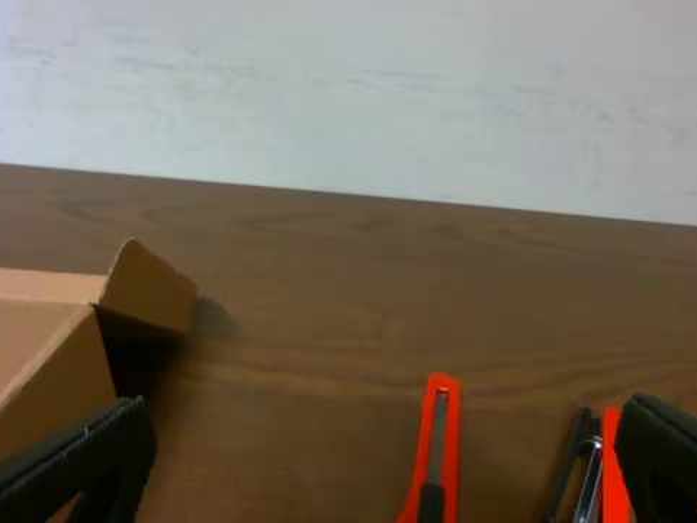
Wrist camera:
Is the separation between the orange box cutter at pixel column 434, row 451 and the camera under 600 mm? Yes or no?
Answer:
yes
how far apart pixel column 514, row 192 and the orange box cutter at pixel column 434, row 451
Reply in plain English.
Answer:
Approximately 412 mm.
From this vantage point, how far off is pixel column 298, row 488? Reply in plain English.
Answer:
Estimated at 265 mm.
Camera-to-pixel column 394, row 209 range? Reply in plain English.
Answer:
The camera is 592 mm from pixel column 394, row 209.
Estimate how far pixel column 298, row 488 lies from pixel column 218, row 413 in the physical scene. Reply in plain English.
Answer:
roughly 76 mm
Pixel column 315, row 41 and pixel column 461, row 327: which one is nearer to the camera? Reply in plain English.
Answer:
Going with pixel column 461, row 327.
distance camera pixel column 127, row 127
Reply in plain English.
Answer:
It's about 585 mm away.
